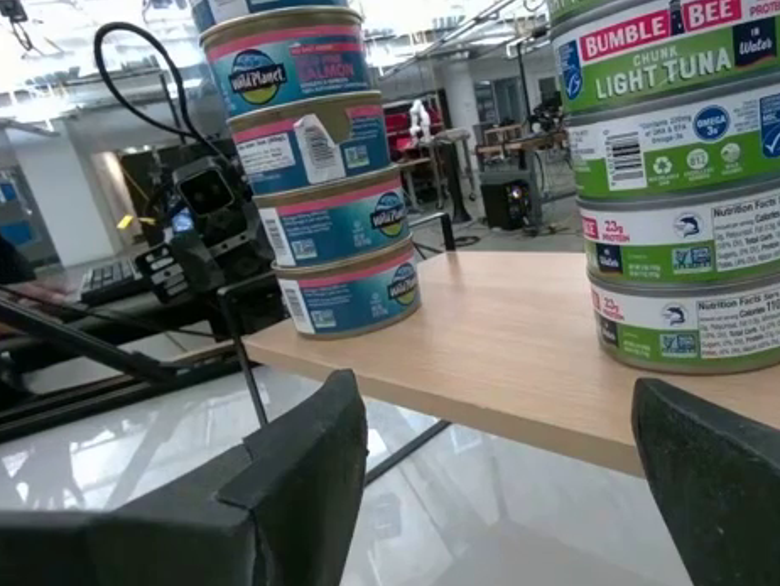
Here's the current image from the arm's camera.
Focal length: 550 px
The green-labelled tin at pixel <708, 139> sits, compared with the blue-labelled tin at pixel <309, 142>, to the right in the photo.
the depth move for the blue-labelled tin at pixel <309, 142> to reach the green-labelled tin at pixel <708, 139>, relative to the camera, is closer
